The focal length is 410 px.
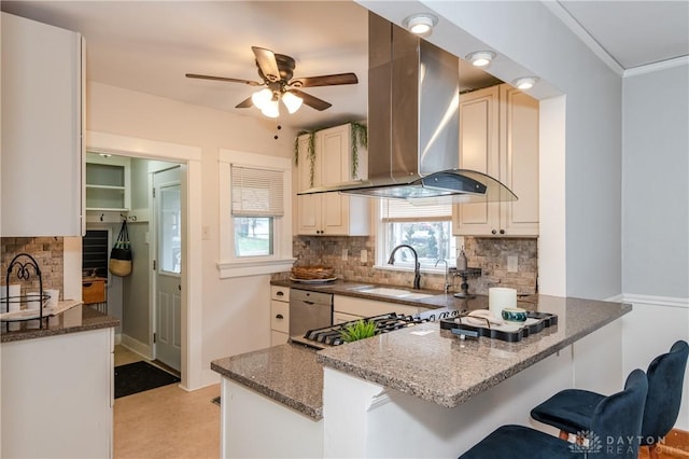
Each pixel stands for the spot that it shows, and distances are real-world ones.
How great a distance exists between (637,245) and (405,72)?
2.22 meters

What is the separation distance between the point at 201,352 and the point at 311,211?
1.74 meters

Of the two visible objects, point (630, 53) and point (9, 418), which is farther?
point (630, 53)

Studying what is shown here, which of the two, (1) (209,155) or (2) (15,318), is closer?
(2) (15,318)

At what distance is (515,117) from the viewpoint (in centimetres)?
273

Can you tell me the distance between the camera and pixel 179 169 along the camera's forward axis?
13.4 ft

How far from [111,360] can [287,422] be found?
4.59 ft

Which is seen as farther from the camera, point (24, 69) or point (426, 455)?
point (24, 69)

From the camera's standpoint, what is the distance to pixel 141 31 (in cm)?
232

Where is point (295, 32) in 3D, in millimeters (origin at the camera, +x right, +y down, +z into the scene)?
(-281, -1129, 2355)

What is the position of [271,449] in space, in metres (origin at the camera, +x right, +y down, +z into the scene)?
(-0.27, 0.83, 1.54)

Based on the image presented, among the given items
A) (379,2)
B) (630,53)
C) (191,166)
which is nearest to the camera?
(379,2)

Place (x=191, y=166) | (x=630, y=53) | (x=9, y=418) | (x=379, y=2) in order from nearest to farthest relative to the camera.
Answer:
(x=379, y=2), (x=9, y=418), (x=630, y=53), (x=191, y=166)

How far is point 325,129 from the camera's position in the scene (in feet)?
13.8

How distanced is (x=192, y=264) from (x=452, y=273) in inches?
88.8

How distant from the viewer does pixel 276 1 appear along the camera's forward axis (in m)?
2.04

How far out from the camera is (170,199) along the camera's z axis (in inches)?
175

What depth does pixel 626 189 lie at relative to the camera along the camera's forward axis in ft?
9.81

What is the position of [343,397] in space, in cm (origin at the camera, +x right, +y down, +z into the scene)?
(0, 49, 120)

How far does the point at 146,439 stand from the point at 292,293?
1664 millimetres

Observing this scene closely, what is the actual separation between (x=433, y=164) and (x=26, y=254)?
2.50 m

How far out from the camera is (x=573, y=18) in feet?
7.18

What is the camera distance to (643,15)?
216 cm
